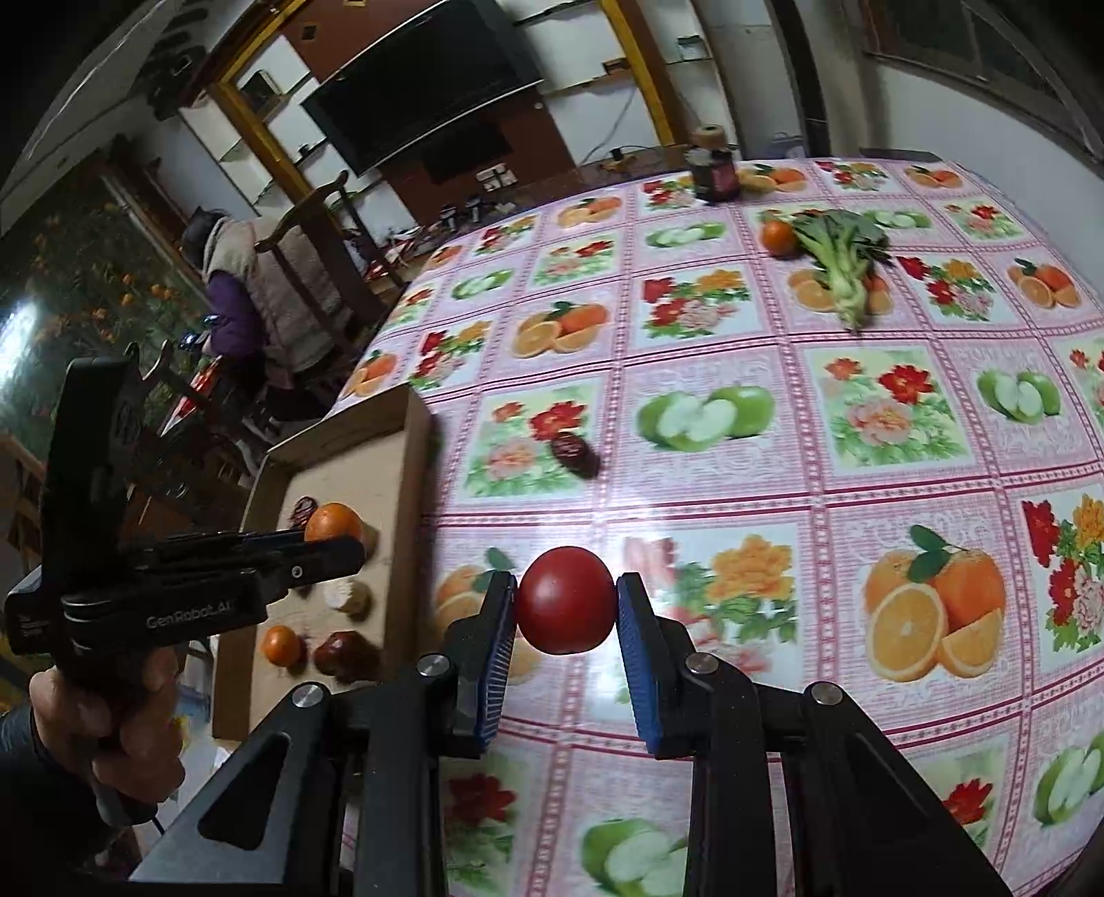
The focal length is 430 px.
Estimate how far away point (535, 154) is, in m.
1.880
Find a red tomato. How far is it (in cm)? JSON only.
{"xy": [566, 599], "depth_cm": 11.2}
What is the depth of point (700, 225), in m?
0.378
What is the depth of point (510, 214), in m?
1.786
